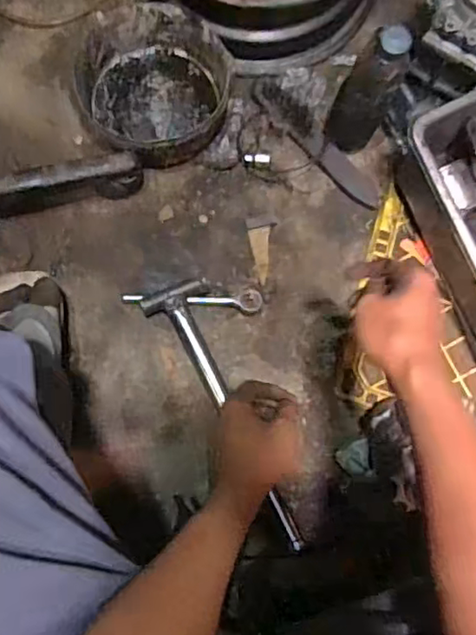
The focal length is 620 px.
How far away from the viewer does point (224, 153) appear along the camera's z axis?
84.5 centimetres

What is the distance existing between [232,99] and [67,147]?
236 mm

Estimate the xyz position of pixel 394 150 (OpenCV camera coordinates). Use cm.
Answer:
(20.7, -22.1, 83.7)

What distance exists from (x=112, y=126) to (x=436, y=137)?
1.352 ft

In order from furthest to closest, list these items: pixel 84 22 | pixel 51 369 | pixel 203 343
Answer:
pixel 84 22
pixel 203 343
pixel 51 369

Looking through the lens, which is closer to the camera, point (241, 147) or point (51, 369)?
point (51, 369)

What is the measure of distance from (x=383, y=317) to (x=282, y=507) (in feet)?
1.24

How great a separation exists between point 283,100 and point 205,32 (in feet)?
0.43

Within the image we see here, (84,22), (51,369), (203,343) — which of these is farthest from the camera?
(84,22)

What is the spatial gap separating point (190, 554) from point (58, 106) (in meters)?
0.67

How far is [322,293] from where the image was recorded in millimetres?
845

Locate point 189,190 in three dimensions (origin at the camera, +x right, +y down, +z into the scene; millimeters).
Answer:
(-66, -171, 845)

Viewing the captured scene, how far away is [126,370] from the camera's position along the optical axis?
2.651 ft

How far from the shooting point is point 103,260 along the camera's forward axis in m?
0.83

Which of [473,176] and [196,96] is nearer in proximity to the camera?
[473,176]

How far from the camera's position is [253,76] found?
0.83 m

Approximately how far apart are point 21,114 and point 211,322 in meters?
0.40

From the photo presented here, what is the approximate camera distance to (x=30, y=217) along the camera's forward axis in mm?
838

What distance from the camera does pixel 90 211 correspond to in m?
0.84

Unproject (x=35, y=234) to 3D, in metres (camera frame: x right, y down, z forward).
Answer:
(-0.271, -0.110, 0.835)

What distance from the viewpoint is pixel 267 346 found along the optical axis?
0.82m

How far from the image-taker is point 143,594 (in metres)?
0.38

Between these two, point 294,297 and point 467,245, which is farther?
point 294,297
